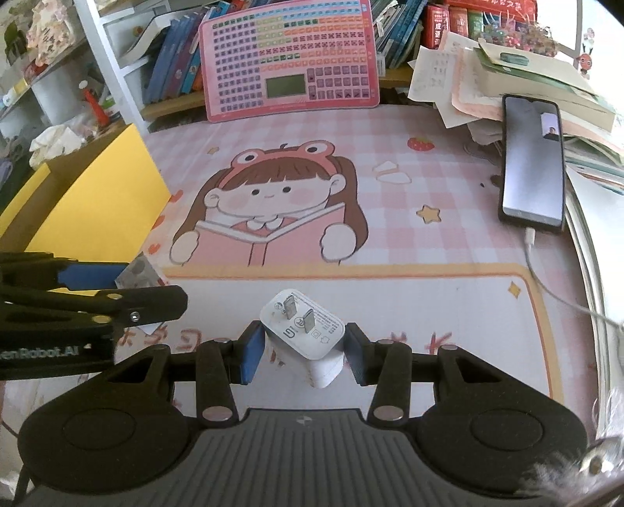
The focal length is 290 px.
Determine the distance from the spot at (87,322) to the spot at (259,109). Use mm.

roughly 481 millimetres

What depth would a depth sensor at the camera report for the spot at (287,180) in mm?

roughly 334 millimetres

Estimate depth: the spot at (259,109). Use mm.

roughly 466 millimetres

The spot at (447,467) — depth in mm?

roughly 37 millimetres

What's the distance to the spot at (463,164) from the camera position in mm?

roughly 310 millimetres

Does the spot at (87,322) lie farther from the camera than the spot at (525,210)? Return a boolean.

false

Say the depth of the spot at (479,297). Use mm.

roughly 204 millimetres

